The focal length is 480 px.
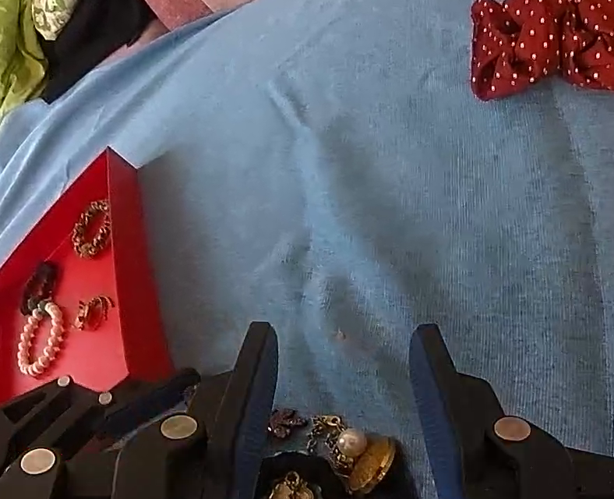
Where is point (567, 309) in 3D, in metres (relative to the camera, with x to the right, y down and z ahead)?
(0.095, 0.024, 0.156)

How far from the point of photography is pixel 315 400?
0.202 metres

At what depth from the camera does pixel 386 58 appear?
28.1 cm

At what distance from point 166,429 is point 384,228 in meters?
0.161

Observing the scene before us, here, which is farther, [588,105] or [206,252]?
[206,252]

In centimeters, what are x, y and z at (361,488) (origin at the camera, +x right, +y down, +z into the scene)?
(1.8, 8.7, 15.7)

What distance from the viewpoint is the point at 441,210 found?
0.209 meters

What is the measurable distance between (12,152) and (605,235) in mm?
802

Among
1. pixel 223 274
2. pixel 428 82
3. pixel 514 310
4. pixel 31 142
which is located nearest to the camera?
pixel 514 310

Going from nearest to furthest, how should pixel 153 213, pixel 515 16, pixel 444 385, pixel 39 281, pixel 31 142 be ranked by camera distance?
pixel 444 385 < pixel 515 16 < pixel 153 213 < pixel 39 281 < pixel 31 142

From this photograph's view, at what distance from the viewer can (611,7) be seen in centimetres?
16.5

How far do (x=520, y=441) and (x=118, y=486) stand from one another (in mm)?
68

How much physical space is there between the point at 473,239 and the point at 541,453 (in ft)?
0.436

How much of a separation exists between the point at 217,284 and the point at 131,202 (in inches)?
5.23

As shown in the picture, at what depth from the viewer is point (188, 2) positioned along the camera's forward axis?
518 millimetres

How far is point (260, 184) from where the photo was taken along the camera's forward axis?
295 millimetres

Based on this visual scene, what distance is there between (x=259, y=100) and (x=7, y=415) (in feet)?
0.894

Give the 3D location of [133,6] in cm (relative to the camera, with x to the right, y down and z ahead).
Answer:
(-25.5, -34.0, 58.9)

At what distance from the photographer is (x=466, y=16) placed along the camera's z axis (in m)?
0.257

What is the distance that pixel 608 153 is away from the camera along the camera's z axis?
0.169 m

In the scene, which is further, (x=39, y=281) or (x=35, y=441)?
(x=39, y=281)

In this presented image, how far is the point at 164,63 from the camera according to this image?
50.5 centimetres

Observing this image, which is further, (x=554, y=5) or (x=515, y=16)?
(x=515, y=16)
